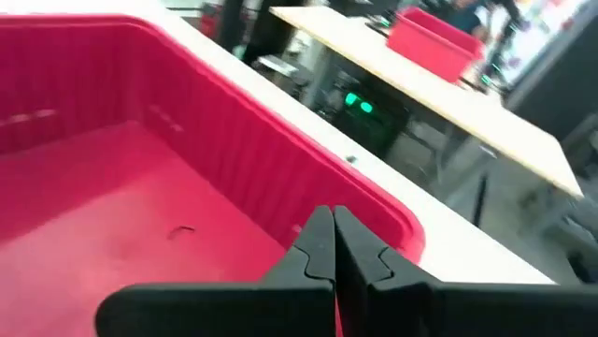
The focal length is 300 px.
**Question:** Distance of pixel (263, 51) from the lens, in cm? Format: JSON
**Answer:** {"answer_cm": 256.5}

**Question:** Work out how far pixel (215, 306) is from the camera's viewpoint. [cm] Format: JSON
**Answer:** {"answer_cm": 3.5}

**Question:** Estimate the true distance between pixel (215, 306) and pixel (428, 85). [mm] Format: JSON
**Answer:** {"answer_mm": 1948}

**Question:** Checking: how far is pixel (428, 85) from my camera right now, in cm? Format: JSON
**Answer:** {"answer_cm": 175.4}

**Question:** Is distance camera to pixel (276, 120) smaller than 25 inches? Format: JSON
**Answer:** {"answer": true}

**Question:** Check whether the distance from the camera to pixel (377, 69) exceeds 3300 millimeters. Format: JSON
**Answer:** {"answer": false}

